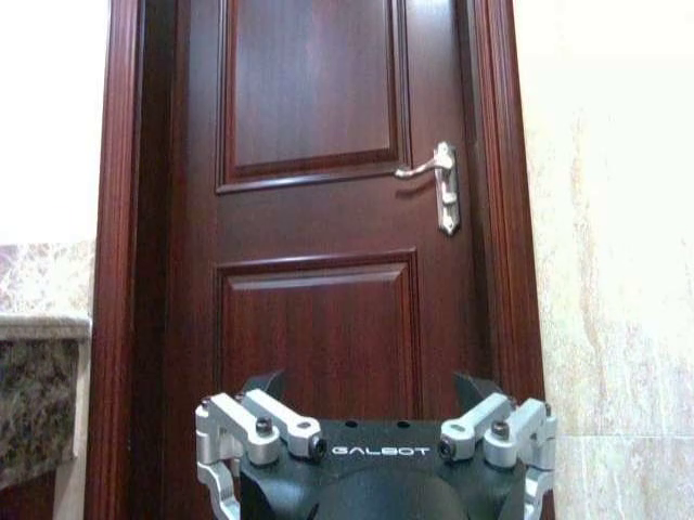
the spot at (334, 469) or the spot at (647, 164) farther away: The spot at (647, 164)
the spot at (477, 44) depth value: 69.1 centimetres
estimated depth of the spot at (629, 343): 58.1 centimetres
